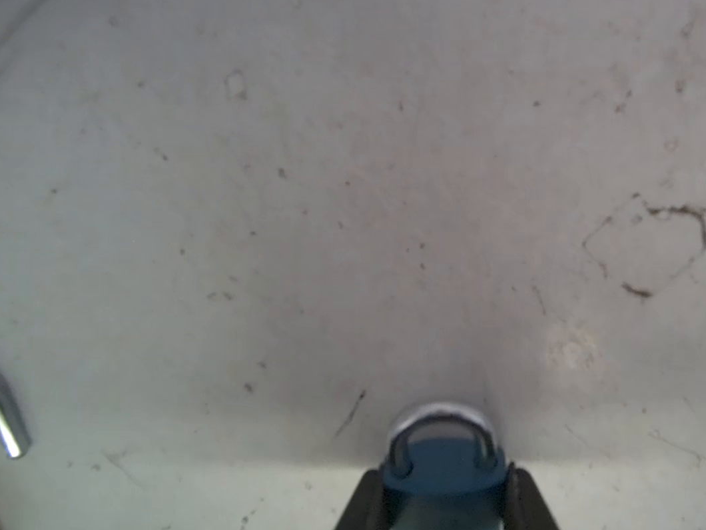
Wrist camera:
distance from the blue padlock at pixel (441, 462) to the point at (632, 323) is roughly 48mm
Comparing how far the point at (678, 91) and the point at (141, 329) are from the camera, the farther is the point at (141, 329).
The camera sees the point at (176, 221) at a depth of 97mm.
The range from the camera to the blue padlock at pixel (441, 462) is 91mm.
